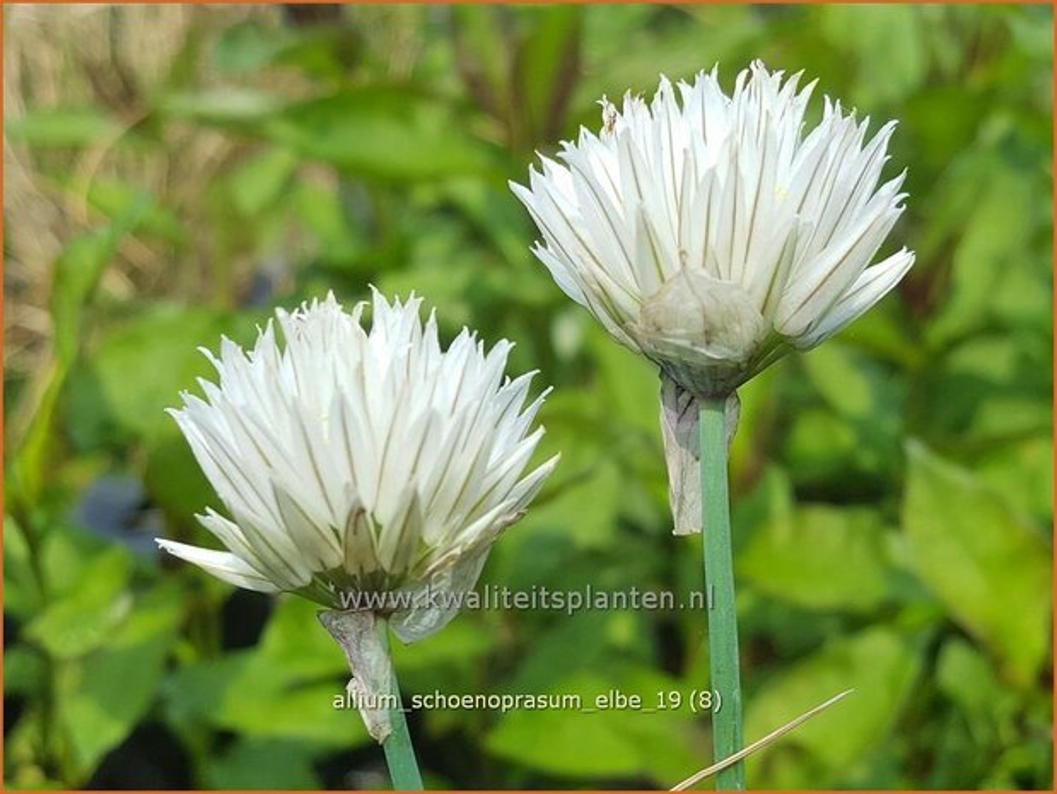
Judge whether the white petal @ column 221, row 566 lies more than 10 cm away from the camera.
yes
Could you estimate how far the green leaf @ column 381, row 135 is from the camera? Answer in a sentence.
The green leaf @ column 381, row 135 sits 37.6 cm from the camera.
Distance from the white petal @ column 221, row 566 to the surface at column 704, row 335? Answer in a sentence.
The white petal @ column 221, row 566 lies at a distance from the surface at column 704, row 335 of about 4.6 cm.
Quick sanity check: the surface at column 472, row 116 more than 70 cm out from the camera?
no
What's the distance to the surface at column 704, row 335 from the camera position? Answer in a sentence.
The surface at column 704, row 335 sits 19.2 cm from the camera.
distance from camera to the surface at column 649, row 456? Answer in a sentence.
The surface at column 649, row 456 appears at a camera distance of 34.2 cm.
